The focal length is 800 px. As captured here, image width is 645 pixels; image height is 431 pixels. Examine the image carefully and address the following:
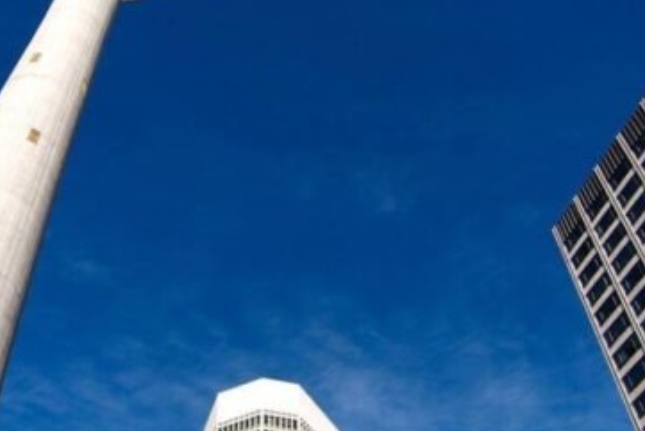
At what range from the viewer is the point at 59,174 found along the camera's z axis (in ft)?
138

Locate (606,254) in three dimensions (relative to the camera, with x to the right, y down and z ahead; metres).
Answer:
(27.86, 3.85, 80.74)

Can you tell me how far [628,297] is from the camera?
2975 inches

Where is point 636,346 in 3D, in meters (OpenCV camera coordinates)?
(27.97, 11.63, 73.37)

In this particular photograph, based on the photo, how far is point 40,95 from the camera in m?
42.4

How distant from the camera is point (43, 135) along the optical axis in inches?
1605

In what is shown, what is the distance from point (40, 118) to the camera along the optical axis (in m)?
41.2

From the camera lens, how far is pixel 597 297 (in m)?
81.0

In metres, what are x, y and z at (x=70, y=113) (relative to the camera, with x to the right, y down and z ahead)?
(-14.09, -5.69, 44.05)

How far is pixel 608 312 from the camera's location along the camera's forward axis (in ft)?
258

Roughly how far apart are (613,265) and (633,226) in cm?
427

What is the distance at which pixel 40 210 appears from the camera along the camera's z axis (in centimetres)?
3847

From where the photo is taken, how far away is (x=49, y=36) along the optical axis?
4687 centimetres
